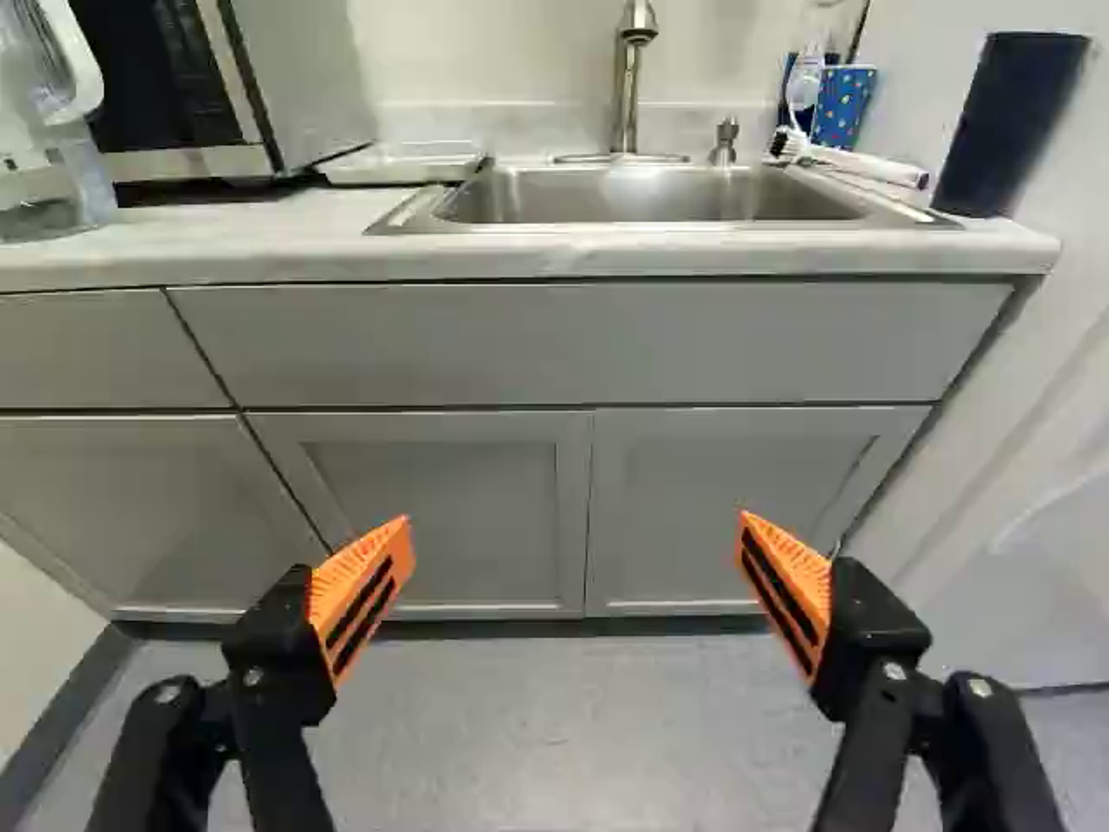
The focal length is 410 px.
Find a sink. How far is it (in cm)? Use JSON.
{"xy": [640, 200], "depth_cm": 78.7}
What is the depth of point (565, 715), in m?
0.809
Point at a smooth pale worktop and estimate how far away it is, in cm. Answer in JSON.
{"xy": [224, 243], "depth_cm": 40.9}
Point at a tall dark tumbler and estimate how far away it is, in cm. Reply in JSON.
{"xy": [1014, 122], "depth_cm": 39.9}
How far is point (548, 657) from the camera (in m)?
0.893
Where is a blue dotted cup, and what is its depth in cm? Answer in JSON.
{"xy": [843, 108], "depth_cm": 68.3}
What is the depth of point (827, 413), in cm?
54.1
